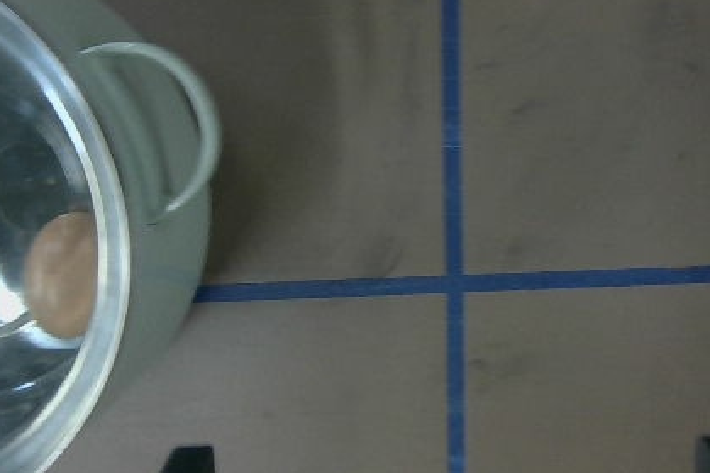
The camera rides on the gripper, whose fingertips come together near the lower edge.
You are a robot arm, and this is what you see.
(1) Relative to the gripper, how far over to the left or right is the pot near (31,150)?
Solution: 7.5 in left.
(2) Gripper vs the pot near (31,150) in the camera picture: move up or move down to point straight at it?
Solution: Up.
